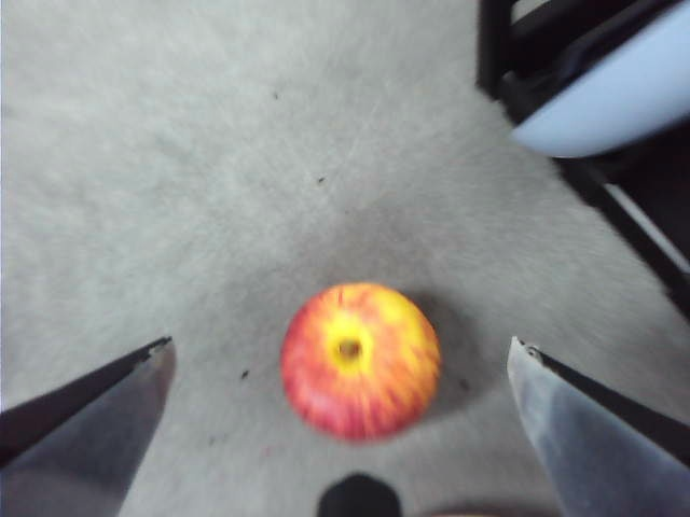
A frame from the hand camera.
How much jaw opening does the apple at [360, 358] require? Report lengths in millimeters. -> 68 millimeters
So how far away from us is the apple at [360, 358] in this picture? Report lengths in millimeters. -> 201 millimeters
